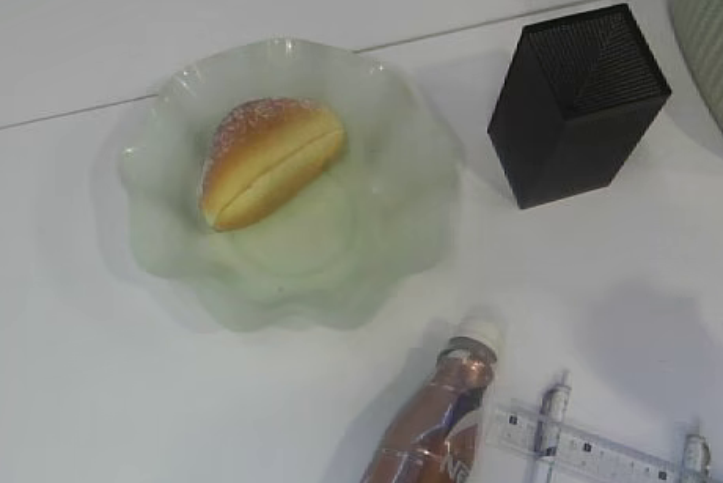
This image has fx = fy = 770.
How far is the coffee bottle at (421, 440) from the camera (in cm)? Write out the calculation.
Real size ≈ 5.4 cm
Edge pixels: (390, 425), (471, 465)
Size in the image = √((471 - 390)² + (465 - 425)²) = 90 px
Distance = focal length × real size / size in the image = 770 × 5.4 / 90 = 46.2 cm
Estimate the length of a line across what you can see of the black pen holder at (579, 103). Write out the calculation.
Real size ≈ 13.0 cm
Edge pixels: (487, 132), (661, 74)
Size in the image = √((661 - 487)² + (132 - 74)²) = 183 px
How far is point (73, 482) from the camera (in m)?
0.49
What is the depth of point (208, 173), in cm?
50.5
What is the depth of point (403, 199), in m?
0.54
